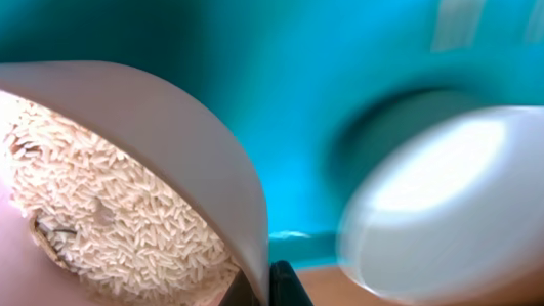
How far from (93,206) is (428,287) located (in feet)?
0.62

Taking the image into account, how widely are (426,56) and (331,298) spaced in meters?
0.19

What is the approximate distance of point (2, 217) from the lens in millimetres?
103

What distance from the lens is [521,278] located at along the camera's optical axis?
0.30 meters

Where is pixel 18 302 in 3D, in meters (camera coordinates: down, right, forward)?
(0.049, -0.083, 0.106)

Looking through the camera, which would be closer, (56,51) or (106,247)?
(106,247)

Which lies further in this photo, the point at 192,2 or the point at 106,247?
the point at 192,2

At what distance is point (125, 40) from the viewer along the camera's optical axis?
0.13 m

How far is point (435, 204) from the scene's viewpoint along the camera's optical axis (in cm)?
21.5

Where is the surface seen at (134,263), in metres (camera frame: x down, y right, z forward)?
(0.038, -0.047, 0.111)

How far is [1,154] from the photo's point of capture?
96mm

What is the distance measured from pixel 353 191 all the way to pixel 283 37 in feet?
0.33

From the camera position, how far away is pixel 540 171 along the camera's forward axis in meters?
0.17

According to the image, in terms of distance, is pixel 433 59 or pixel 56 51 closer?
pixel 56 51

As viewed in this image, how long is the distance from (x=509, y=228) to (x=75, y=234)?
218 millimetres

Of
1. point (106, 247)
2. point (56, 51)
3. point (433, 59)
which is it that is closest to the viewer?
point (106, 247)

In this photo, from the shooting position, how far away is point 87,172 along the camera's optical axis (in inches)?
3.87

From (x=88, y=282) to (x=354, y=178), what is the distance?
0.14m

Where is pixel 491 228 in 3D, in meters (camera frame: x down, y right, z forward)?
(0.045, 0.130, 0.196)

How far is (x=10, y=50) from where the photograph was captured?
0.419 feet

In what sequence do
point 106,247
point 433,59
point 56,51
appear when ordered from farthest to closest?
1. point 433,59
2. point 56,51
3. point 106,247

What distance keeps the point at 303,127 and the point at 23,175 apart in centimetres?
12.0

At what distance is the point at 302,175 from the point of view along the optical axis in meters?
0.19
